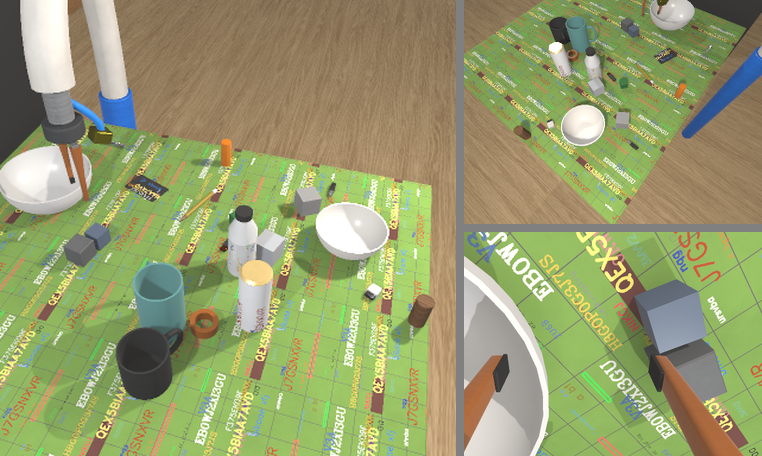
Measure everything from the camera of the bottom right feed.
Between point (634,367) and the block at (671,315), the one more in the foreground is the block at (671,315).
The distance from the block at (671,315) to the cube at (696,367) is 0.042 m.
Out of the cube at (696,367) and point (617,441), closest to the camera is the cube at (696,367).
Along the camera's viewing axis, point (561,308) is 0.179 m out.
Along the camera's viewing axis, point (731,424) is 0.267 m out.
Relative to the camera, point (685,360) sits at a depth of 0.174 m.
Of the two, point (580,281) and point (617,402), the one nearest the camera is point (580,281).
